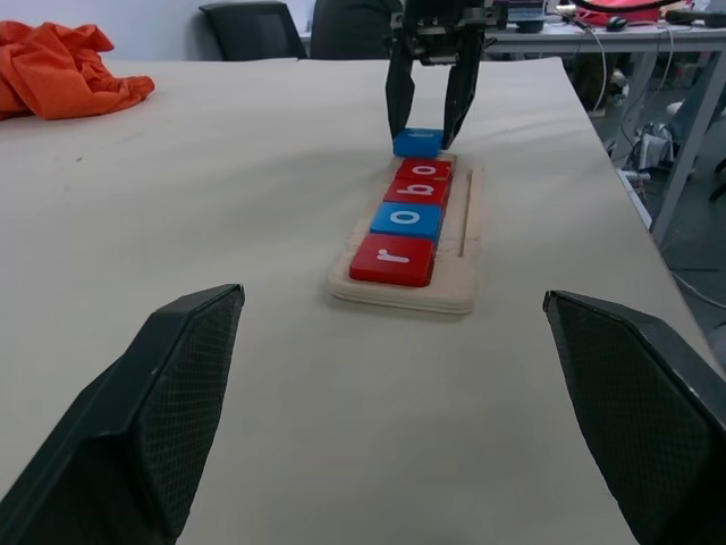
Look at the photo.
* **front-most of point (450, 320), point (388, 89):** Point (450, 320).
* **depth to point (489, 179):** 28.0 cm.
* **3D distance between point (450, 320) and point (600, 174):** 18.5 cm.
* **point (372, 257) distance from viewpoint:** 19.0 cm.
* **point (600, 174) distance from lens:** 28.7 cm.
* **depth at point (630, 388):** 7.0 cm.
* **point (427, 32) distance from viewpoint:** 27.7 cm.
